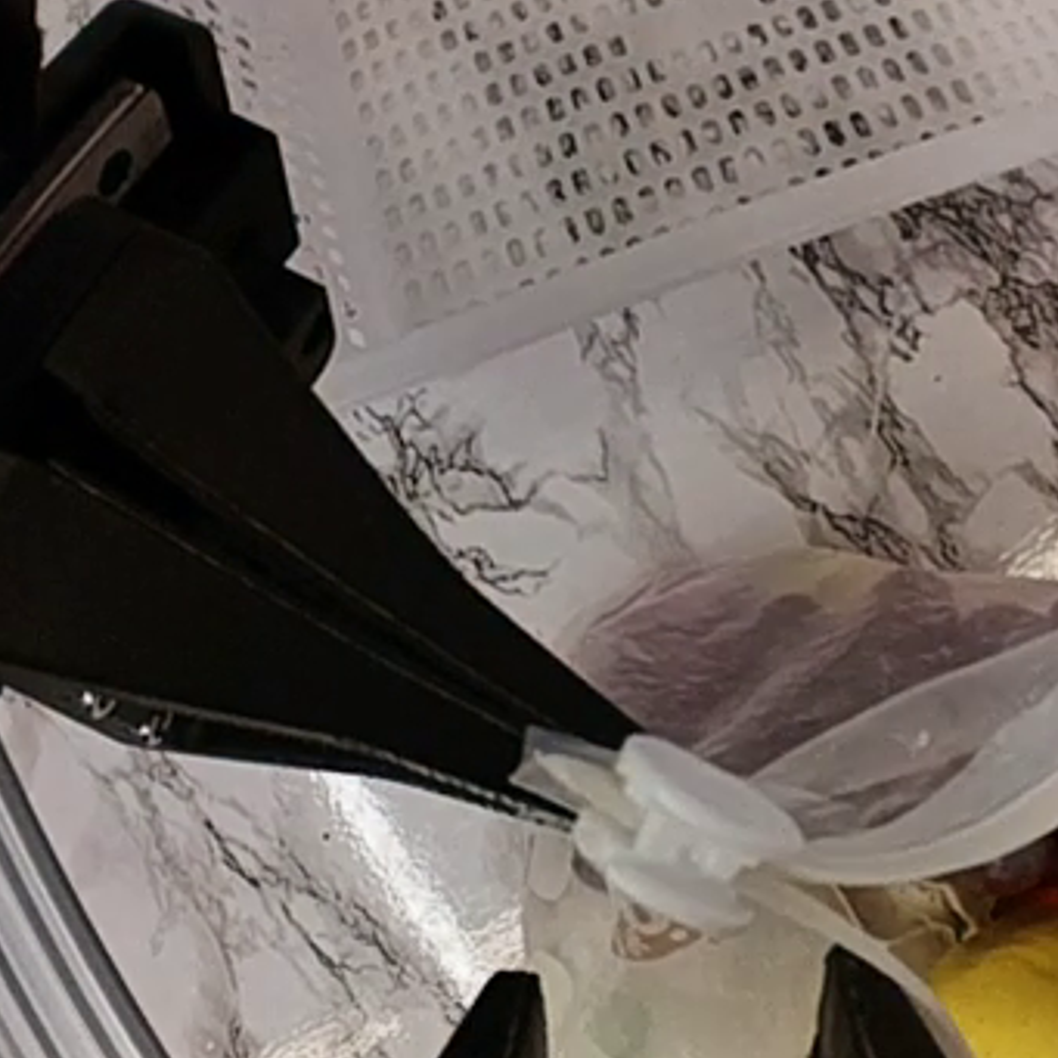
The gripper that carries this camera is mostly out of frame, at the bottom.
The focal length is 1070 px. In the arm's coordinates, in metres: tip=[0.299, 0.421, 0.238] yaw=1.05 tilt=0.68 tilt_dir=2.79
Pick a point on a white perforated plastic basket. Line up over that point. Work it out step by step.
White perforated plastic basket: at (594, 17)
Going straight down, the gripper lands at: (767, 801)
Error right in the image ≈ -0.052 m
Error up in the image ≈ 0.273 m
Image right, in the arm's axes = (cos(yaw), sin(yaw)) = (cos(1.05), sin(1.05)) = (0.498, 0.867)
Image up, in the arm's axes = (-sin(yaw), cos(yaw)) = (-0.867, 0.498)
Move = error right × image right + error up × image up = -0.052 × (0.498, 0.867) + 0.273 × (-0.867, 0.498) = (-0.263, 0.091) m
Goal = tip + move = (0.299, 0.421) + (-0.263, 0.091) = (0.036, 0.512) m
Distance to move = √((-0.263)² + 0.091²) = 0.278 m
Lined up to begin with (within 0.02 m)? 0.278 ≥ 0.02, so no
